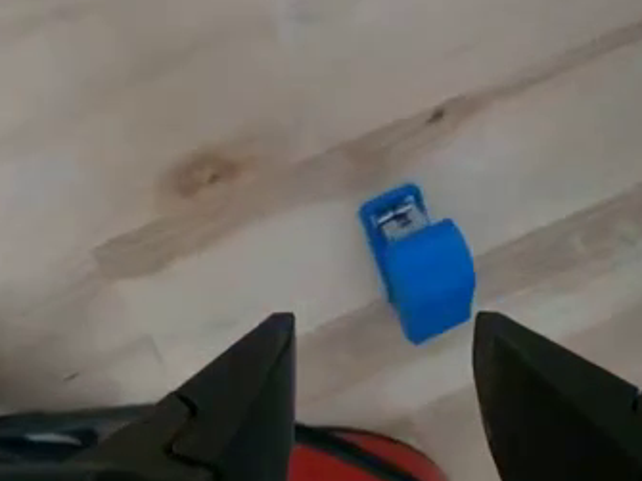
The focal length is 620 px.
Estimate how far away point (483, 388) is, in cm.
10.0
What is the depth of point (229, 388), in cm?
7.6
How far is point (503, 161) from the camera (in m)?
0.160
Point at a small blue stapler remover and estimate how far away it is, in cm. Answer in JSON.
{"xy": [416, 265], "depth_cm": 14.3}
